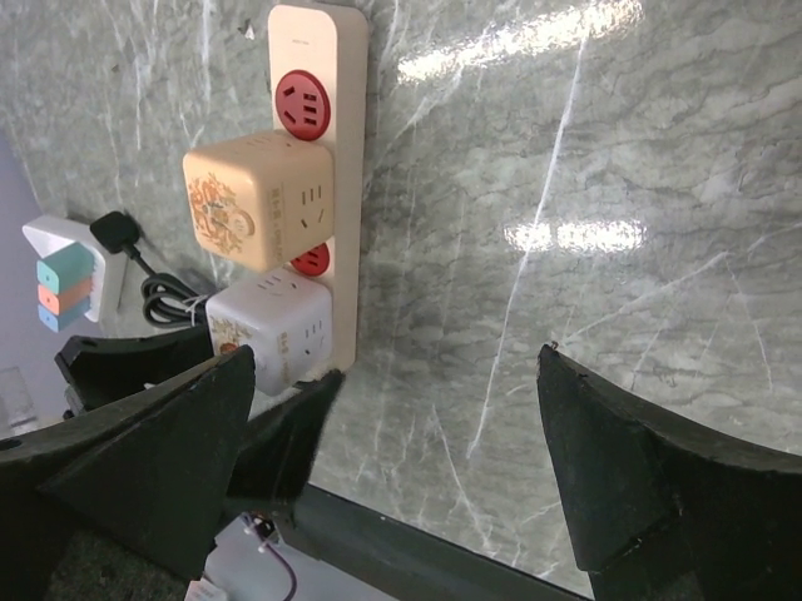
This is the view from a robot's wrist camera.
Operator: What's the approach-axis offset to the beige socket cube at (260, 188) from the fingertips?
Robot: ~0.108 m
Operator: fingertips to the red cube socket at (302, 99), forward component along the gripper's axis only?
Robot: ~0.173 m
Operator: Please estimate how far the beige power strip lies ahead of the gripper tips along its pointing axis.
Robot: ~0.178 m
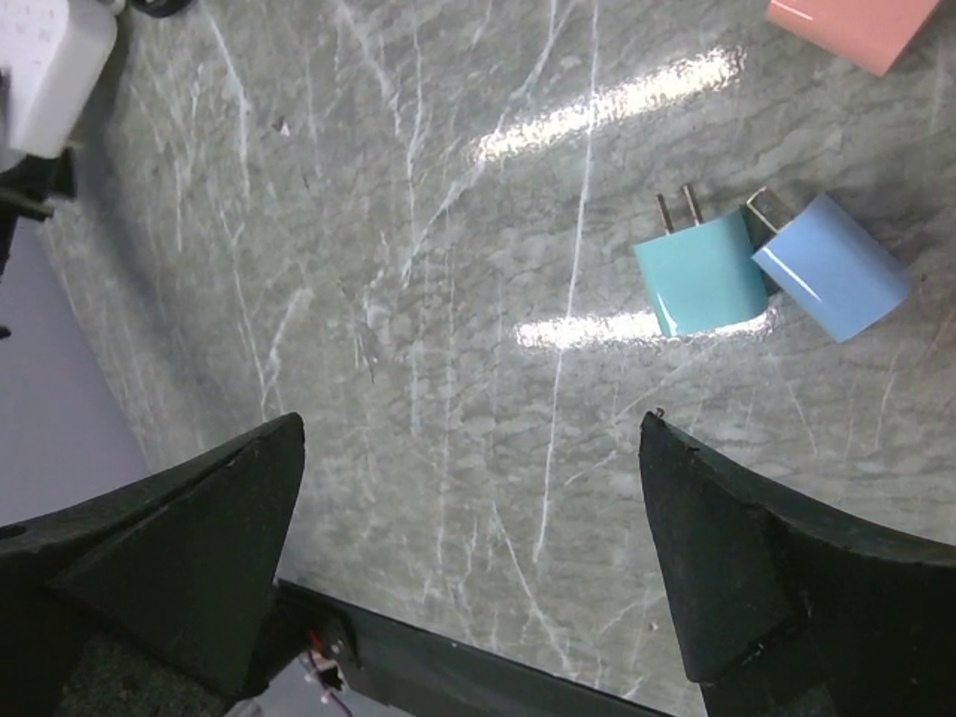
Operator: What's the approach-axis offset to the pink charger from the fingertips?
Robot: ~0.105 m
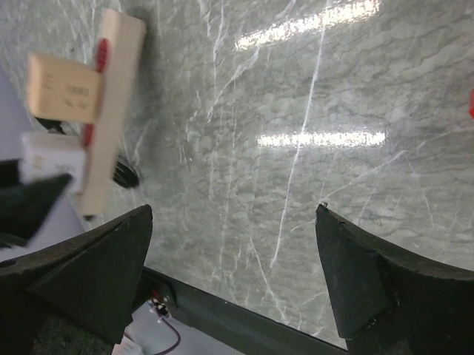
Operator: What's the approach-axis offset to the beige socket cube at (64, 88) from the fingertips?
Robot: ~0.167 m
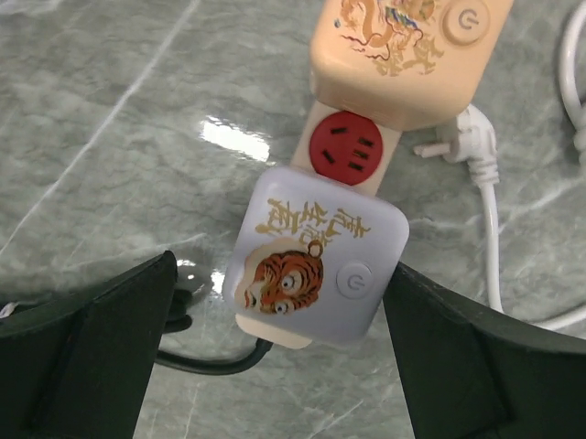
Operator: What's the approach-axis offset to the red cube socket from the fingertips?
Robot: ~0.062 m
